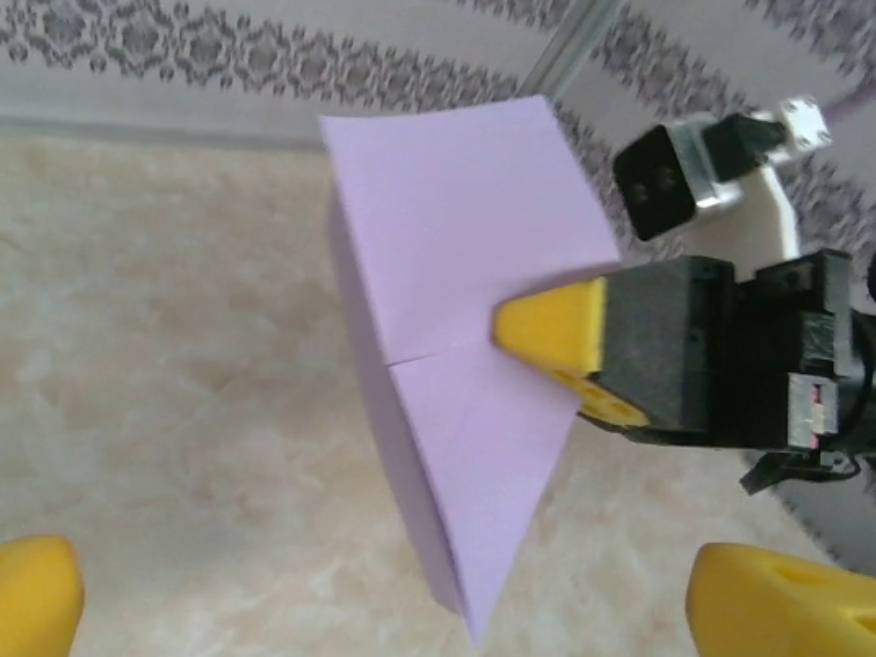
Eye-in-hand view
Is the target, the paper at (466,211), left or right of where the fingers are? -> right
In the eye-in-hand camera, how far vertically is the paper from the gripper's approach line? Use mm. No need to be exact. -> up 10 mm
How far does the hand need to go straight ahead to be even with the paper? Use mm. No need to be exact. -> 165 mm
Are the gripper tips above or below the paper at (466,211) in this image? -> below
